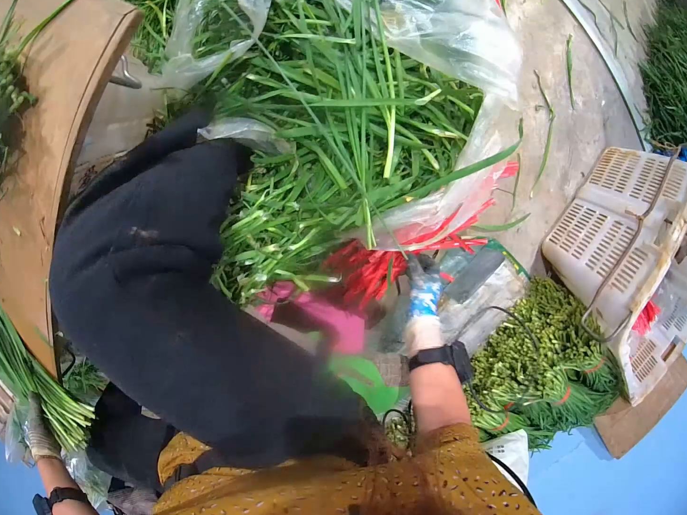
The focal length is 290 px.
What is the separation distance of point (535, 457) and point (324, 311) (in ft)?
3.25

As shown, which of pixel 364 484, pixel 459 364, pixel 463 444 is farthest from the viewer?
pixel 459 364

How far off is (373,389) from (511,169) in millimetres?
533

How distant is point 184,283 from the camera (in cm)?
21.1

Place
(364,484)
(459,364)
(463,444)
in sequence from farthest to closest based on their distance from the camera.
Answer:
1. (459,364)
2. (463,444)
3. (364,484)

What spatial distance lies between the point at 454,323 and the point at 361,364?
0.37 m

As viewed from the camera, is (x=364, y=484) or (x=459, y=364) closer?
(x=364, y=484)

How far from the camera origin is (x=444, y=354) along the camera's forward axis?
15.56 inches

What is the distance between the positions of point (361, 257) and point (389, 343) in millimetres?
259

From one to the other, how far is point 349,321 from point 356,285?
8.4 cm

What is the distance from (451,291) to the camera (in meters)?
0.67

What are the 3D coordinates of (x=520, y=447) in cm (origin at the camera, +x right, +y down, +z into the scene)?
(49.3, 51.2, 55.6)

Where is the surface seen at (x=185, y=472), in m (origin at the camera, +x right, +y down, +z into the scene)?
(-0.182, 0.252, 0.232)

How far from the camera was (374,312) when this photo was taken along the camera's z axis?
67.4 cm

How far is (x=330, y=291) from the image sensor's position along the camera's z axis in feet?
2.04

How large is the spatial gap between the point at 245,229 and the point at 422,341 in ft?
1.01

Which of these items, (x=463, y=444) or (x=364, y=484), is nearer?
(x=364, y=484)

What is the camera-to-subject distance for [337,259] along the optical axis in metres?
0.62

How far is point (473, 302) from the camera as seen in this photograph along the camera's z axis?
2.254 ft

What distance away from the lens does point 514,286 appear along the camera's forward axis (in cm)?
66.0

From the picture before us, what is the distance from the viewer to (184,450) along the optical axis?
239 millimetres

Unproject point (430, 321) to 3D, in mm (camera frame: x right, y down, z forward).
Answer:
(138, 101, 437)
